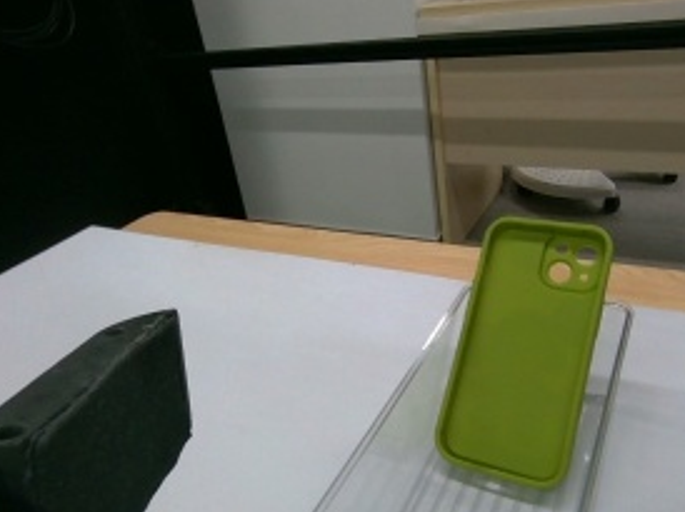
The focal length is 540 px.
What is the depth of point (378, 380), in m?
0.390
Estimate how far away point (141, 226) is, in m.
0.746
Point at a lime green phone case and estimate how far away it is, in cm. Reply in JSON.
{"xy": [533, 313], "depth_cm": 32.1}
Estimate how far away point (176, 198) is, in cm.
165.9
